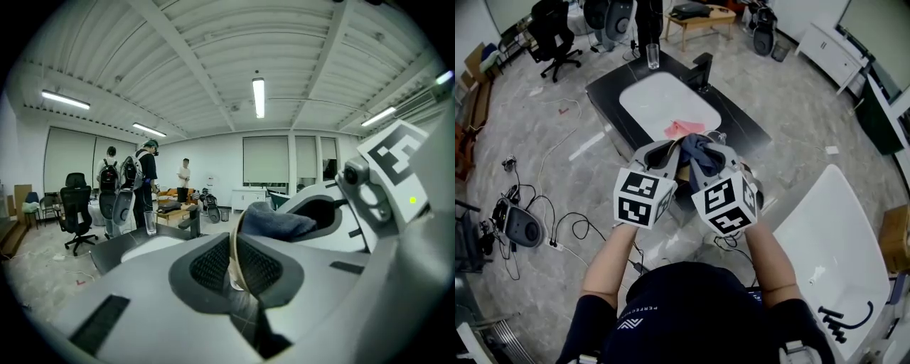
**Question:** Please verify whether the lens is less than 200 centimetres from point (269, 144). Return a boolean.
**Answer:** false

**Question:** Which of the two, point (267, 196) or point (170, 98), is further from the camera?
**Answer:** point (267, 196)

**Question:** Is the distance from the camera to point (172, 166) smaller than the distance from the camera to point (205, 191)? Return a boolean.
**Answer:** false

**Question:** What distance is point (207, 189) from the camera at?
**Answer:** 322 centimetres

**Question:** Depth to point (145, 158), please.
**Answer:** 113 centimetres

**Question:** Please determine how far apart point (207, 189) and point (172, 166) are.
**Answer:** 230 centimetres

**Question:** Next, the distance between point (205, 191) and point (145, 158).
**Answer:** 214 centimetres

